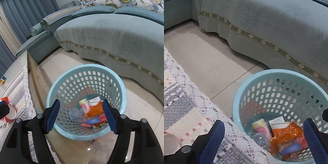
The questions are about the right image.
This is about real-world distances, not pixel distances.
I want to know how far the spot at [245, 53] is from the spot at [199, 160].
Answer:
about 0.820 m
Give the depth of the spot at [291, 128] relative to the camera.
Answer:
about 0.389 m
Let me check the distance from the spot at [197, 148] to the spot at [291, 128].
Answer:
about 0.370 m
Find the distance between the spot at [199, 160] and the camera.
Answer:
about 0.068 m
